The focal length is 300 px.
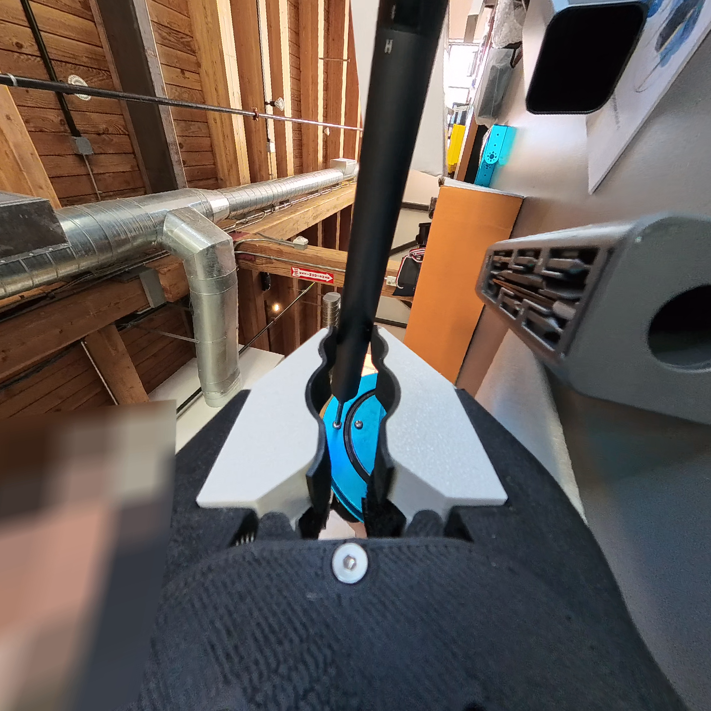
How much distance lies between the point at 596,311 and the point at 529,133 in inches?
16.38

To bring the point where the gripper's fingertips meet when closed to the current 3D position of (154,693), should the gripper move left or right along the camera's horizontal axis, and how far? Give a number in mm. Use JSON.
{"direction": "left", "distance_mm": 24}

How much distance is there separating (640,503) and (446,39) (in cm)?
40.7

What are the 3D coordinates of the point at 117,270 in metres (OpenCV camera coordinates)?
(-1.763, -0.629, 2.207)

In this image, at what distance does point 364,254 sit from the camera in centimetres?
11.2

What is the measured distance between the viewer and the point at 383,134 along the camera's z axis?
90 mm

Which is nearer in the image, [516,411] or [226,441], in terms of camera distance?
[226,441]

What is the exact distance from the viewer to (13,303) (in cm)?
173.3

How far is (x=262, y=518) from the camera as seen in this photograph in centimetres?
6.1

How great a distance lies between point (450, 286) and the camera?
0.363 m

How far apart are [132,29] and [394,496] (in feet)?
11.232

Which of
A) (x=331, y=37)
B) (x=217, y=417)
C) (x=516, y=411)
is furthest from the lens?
(x=331, y=37)

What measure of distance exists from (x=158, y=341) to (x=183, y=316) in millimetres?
410

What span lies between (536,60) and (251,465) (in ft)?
0.818

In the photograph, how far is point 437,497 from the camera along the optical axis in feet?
0.211

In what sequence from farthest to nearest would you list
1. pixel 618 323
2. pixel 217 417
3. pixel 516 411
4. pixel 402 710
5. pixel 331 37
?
pixel 331 37
pixel 516 411
pixel 217 417
pixel 618 323
pixel 402 710

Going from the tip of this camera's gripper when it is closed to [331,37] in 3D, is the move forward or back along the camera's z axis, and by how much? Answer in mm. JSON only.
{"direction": "forward", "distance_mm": 4767}

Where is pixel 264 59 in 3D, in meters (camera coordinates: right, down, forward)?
(-1.044, -3.390, 3.411)

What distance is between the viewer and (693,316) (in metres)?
0.068

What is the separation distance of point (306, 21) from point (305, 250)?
3.973m

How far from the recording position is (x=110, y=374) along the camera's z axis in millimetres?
2652

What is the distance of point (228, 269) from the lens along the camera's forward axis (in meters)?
2.527

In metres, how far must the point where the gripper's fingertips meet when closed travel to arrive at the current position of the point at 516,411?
0.116

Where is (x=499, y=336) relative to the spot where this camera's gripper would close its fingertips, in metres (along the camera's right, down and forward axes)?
(0.134, -0.004, 0.121)

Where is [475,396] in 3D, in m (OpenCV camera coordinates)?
(0.116, 0.040, 0.289)

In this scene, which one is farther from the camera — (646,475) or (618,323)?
(646,475)

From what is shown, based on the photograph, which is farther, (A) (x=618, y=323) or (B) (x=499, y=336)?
(B) (x=499, y=336)
